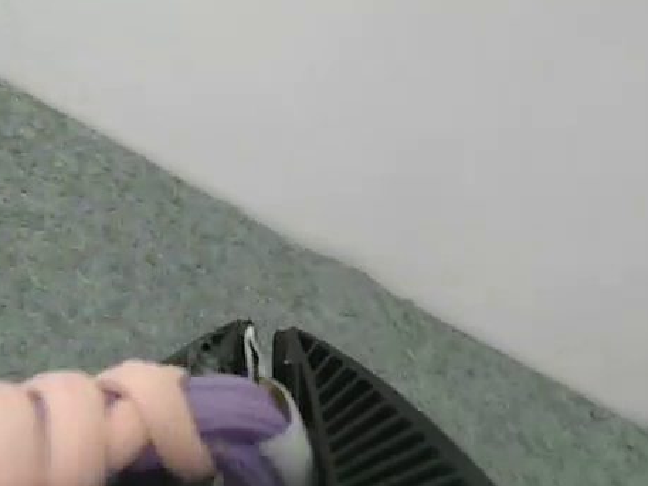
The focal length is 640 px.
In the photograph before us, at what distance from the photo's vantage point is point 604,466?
1.393 feet

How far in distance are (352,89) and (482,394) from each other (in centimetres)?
20.5

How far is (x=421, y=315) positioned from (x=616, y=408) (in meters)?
0.154

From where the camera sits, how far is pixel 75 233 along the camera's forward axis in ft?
1.117

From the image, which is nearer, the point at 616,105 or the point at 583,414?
the point at 616,105

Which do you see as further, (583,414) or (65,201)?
(583,414)

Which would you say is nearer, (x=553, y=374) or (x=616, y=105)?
(x=616, y=105)

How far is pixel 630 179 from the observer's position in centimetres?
36.5

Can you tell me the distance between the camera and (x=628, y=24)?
31.1cm

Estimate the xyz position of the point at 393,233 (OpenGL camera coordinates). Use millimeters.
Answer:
(45, 7, -421)

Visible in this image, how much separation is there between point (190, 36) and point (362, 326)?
0.199 meters

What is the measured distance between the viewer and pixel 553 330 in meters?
0.446

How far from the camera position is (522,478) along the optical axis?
38.5 cm

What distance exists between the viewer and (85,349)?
0.307 metres

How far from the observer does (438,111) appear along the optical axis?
359 mm

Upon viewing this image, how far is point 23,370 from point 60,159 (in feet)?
0.429

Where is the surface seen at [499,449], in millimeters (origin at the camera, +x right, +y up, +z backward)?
(103, -121, -390)

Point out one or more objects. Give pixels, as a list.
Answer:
- pink cord (37,445)
